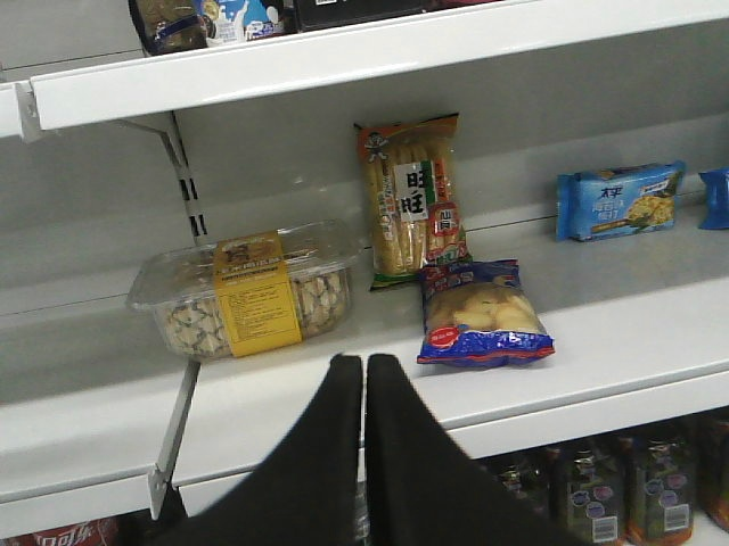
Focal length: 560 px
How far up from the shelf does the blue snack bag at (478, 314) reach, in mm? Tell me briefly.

Its top is 39 mm up.

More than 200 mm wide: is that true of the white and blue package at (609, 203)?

no

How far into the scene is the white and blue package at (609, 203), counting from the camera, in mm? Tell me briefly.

701 mm, roughly.

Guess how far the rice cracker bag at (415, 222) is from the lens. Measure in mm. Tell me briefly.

About 685 mm.

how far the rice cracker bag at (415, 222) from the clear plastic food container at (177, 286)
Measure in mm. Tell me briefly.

They're about 286 mm apart.

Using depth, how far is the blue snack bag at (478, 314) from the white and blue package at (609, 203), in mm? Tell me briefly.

Best guess: 292 mm.

